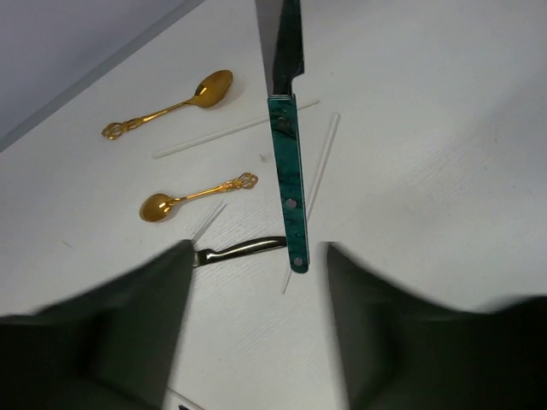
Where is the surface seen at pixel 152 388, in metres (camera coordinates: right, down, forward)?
(-0.035, 0.053, 0.099)

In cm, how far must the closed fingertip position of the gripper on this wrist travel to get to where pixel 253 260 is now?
26.2

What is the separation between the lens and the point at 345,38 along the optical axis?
441 millimetres

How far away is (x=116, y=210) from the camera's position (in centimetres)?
44.8

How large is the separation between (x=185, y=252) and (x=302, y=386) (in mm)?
307

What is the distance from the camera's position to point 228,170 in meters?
0.434

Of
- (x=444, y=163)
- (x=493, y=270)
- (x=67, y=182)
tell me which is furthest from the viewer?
(x=67, y=182)

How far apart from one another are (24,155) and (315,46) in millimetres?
449

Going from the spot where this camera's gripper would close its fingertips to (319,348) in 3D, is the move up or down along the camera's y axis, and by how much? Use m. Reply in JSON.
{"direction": "down", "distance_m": 0.140}

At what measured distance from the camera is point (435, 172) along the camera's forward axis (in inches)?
15.46

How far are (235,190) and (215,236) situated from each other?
6.2 cm

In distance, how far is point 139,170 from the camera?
454 mm

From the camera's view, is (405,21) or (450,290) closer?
(450,290)

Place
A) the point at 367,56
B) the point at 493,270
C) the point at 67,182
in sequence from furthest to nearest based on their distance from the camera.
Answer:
the point at 67,182 > the point at 367,56 > the point at 493,270

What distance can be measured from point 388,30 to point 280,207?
0.895 feet

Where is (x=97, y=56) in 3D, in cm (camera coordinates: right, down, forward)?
(-26.1, -23.3, 50.1)

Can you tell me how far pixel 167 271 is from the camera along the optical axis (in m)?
0.111

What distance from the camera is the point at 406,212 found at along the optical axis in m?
0.390

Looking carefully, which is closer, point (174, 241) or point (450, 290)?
point (450, 290)

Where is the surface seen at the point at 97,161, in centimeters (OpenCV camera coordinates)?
(-24.4, -6.9, 46.7)

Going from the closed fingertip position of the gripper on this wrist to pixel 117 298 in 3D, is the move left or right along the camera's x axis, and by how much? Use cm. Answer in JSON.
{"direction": "left", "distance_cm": 3.3}

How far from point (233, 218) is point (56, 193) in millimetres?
262

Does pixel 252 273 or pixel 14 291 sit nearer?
pixel 252 273

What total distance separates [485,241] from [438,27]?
0.276 m

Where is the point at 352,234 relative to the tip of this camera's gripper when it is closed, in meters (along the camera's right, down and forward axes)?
(0.103, 0.012, 0.246)

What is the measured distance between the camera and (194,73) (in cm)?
46.7

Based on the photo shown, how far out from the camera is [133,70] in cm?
48.4
